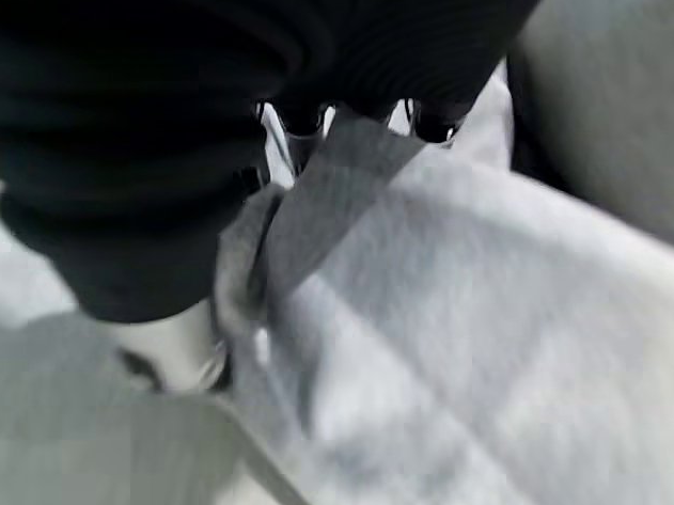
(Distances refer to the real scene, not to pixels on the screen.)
pixel (643, 220) to pixel (468, 315) dist: 10.0 cm.
pixel (199, 252) → pixel (602, 164) length: 16.3 cm.
pixel (581, 220) z distance from camera: 9.9 cm.
camera distance difference pixel (602, 164) vs pixel (199, 252): 8.3 cm.
pixel (468, 315) observed depth: 9.8 cm.
